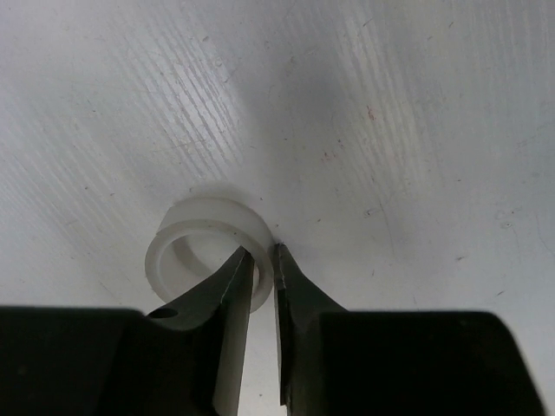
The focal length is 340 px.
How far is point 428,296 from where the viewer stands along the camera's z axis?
159 mm

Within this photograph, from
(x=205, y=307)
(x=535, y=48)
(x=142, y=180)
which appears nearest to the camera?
(x=205, y=307)

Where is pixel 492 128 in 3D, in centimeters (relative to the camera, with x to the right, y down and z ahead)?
(7.7, -3.0, 12.1)

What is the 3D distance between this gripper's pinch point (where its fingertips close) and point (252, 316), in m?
0.041

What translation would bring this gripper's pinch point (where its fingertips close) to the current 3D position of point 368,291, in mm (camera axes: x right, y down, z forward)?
(49, 20, 10)

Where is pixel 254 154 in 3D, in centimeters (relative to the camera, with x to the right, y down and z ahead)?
(-0.9, -2.2, 12.9)

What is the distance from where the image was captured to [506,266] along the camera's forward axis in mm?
149

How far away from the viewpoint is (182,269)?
15.5cm

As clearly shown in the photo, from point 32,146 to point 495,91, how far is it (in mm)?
172

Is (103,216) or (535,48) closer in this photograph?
(535,48)

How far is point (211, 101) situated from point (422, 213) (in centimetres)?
9.4

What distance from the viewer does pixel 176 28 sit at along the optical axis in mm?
109

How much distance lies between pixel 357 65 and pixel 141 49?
73mm

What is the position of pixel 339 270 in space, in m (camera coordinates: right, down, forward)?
(0.028, 0.026, 0.154)

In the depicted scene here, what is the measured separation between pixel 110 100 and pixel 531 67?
14.4 centimetres

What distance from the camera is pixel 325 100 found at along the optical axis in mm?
119

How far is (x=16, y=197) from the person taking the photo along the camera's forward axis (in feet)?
0.465

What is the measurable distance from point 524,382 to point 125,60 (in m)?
0.131

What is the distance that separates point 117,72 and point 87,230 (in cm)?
7.1

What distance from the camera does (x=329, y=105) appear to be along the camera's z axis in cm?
11.9

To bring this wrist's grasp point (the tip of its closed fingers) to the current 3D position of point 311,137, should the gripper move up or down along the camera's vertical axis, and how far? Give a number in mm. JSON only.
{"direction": "up", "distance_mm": 44}

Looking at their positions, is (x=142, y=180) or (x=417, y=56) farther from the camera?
(x=142, y=180)

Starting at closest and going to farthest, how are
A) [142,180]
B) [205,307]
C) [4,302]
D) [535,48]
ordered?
[205,307] → [535,48] → [142,180] → [4,302]

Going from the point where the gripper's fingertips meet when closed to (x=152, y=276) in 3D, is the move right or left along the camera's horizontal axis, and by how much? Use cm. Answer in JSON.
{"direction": "left", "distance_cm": 4.8}

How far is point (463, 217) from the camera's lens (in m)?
0.139

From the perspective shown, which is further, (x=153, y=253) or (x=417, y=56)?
(x=153, y=253)

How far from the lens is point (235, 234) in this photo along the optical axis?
13.5cm
